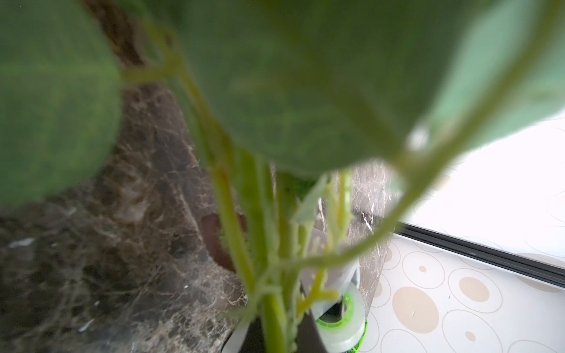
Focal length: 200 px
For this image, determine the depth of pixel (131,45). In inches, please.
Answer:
2.8 inches.
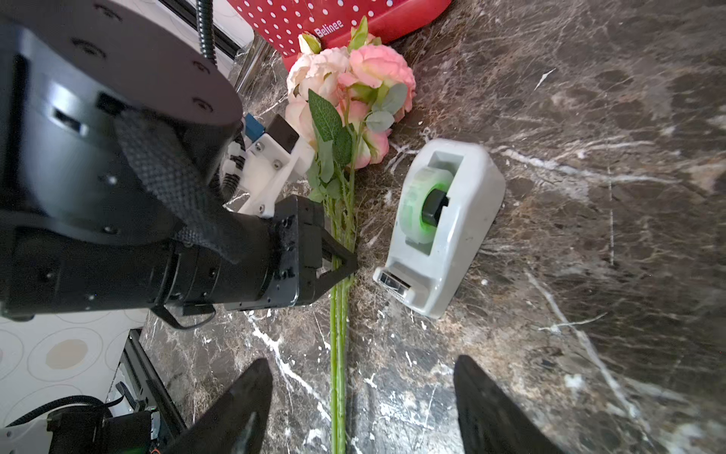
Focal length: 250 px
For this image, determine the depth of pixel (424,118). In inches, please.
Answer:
10.1 inches.
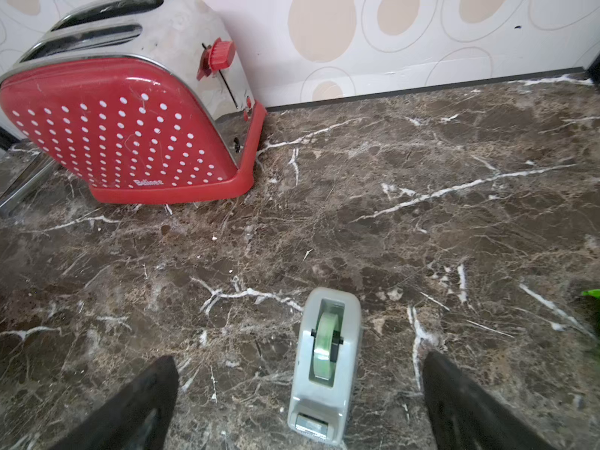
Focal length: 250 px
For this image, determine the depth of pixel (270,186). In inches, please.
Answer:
15.0 inches.
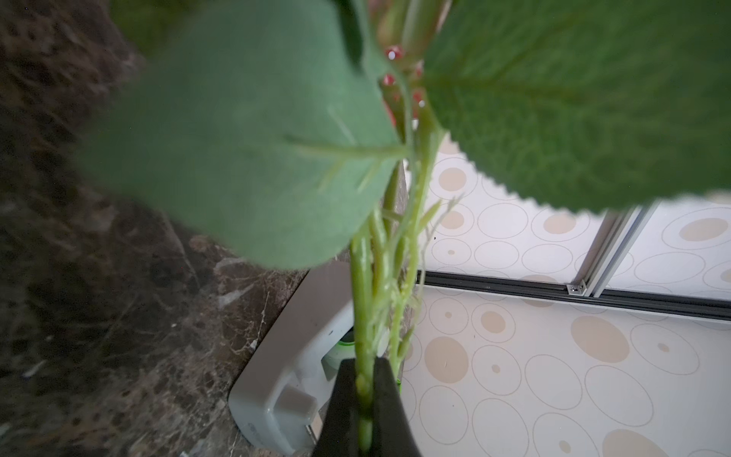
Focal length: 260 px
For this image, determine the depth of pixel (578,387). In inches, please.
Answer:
21.3 inches.
